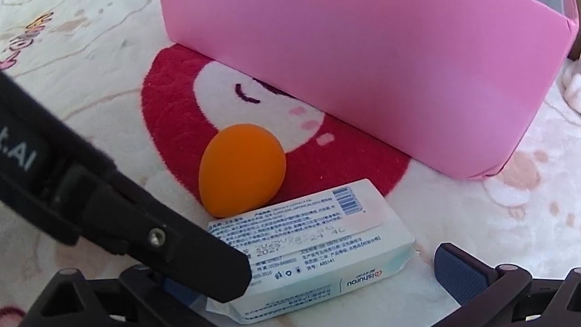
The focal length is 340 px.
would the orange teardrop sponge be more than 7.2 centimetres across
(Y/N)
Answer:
N
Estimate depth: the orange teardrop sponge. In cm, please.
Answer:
14.5
